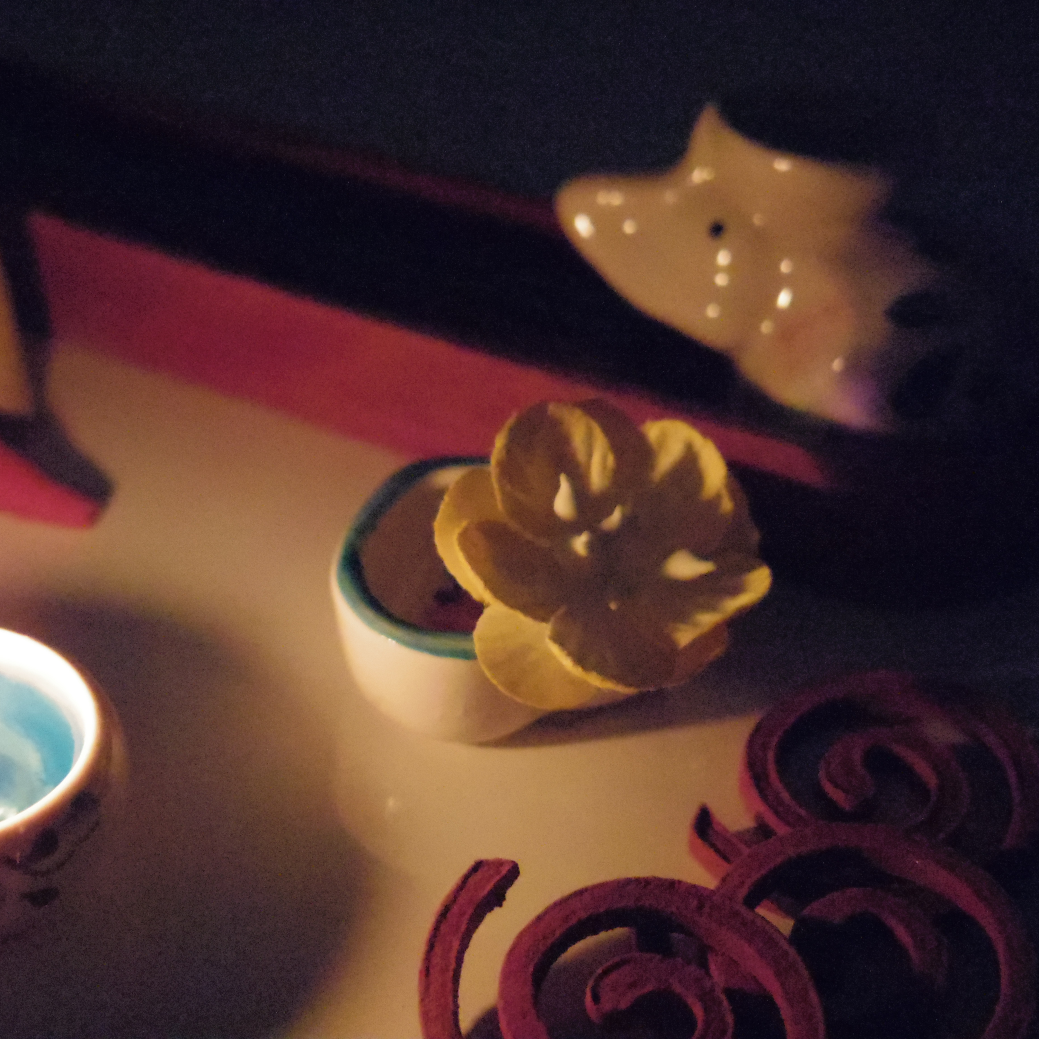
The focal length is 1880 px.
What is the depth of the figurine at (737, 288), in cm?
19.8
